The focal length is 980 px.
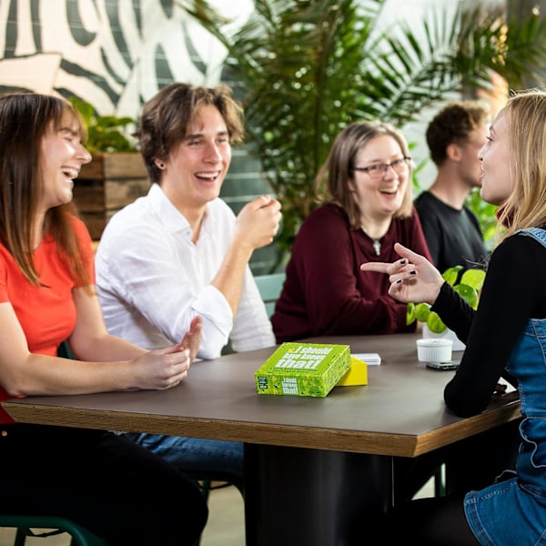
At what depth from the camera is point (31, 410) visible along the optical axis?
192cm

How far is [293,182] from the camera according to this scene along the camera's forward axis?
507 centimetres

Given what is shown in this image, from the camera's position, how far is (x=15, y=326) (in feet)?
6.73

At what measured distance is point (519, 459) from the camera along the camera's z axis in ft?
5.75

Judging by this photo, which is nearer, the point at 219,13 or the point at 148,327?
the point at 148,327

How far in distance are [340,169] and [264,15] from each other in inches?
70.0

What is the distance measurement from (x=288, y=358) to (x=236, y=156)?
11.2 ft

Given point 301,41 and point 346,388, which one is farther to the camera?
point 301,41

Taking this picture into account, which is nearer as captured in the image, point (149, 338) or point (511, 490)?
point (511, 490)

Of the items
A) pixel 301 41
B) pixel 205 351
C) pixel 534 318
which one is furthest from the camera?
pixel 301 41

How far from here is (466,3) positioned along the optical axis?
6203 millimetres

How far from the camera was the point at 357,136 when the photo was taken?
10.5 feet

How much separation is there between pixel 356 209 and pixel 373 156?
0.18m

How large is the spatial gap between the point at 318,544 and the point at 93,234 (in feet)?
7.81

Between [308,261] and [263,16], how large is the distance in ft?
7.06

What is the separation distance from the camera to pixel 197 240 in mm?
2822

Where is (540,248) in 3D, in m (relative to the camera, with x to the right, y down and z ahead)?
(0.46, -0.04, 1.69)

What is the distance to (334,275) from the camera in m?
2.91

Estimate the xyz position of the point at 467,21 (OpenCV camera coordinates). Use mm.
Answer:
(1045, -1354, 5289)

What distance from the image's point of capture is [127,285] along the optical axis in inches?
102

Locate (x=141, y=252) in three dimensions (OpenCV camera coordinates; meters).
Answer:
(-0.34, -0.05, 2.58)

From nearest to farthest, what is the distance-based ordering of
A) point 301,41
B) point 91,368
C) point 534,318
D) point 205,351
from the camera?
point 534,318, point 91,368, point 205,351, point 301,41

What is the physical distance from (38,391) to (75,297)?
1.47 ft
